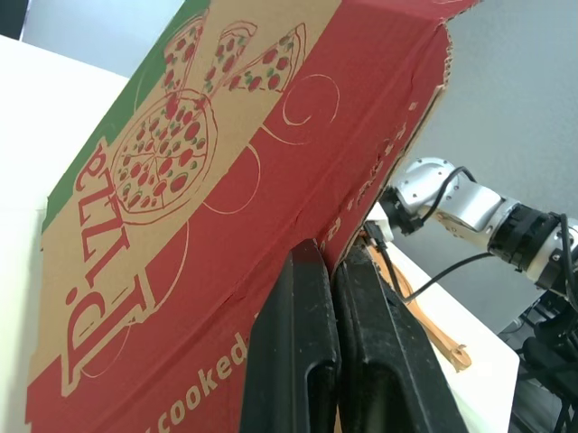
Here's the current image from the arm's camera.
> Does the spot at pixel (156, 208) or the spot at pixel (117, 130) sit farther from the camera?
the spot at pixel (117, 130)
> Could you check which is nearer to the camera, the spot at pixel (487, 370) or the spot at pixel (284, 240)?
the spot at pixel (284, 240)
> Looking at this photo, what's the depth of the spot at pixel (394, 21)?
10.5 centimeters
> If I'm looking through this camera, how far away is the spot at pixel (181, 344)?
11.8 centimeters
> Depth to the spot at pixel (341, 115), please.
11.1 centimeters
